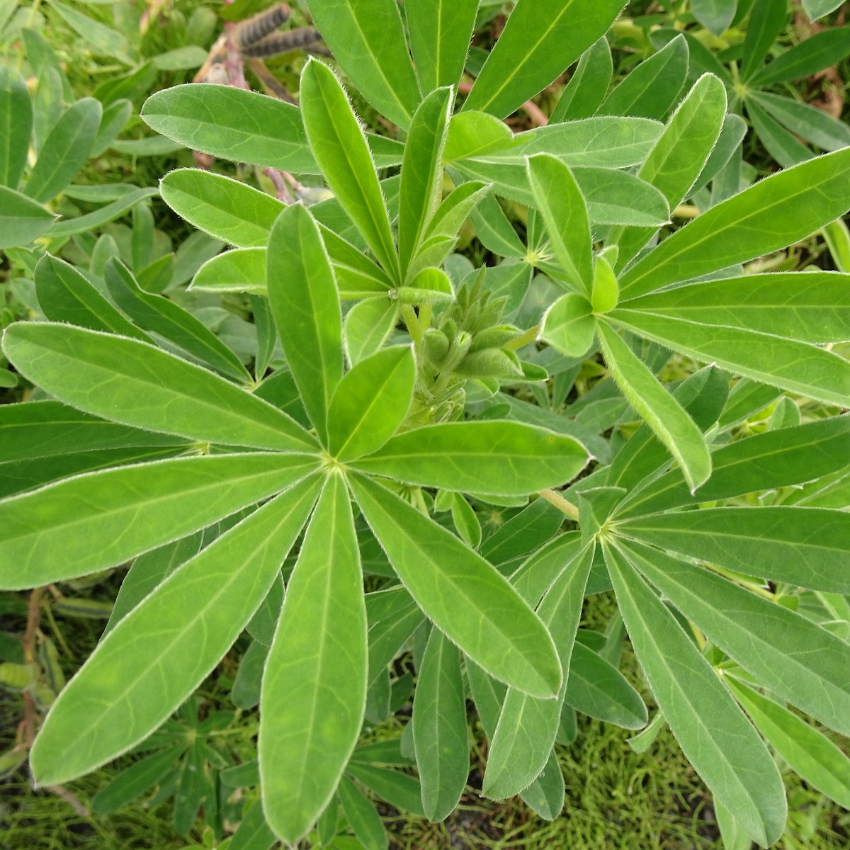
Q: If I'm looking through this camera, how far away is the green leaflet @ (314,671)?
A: 16.4cm
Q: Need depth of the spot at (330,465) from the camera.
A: 18.7cm
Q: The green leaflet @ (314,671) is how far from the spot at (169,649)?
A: 2.4cm
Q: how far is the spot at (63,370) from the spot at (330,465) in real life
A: 5.2cm
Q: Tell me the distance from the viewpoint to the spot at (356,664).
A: 16.3cm
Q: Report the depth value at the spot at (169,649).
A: 16.2cm
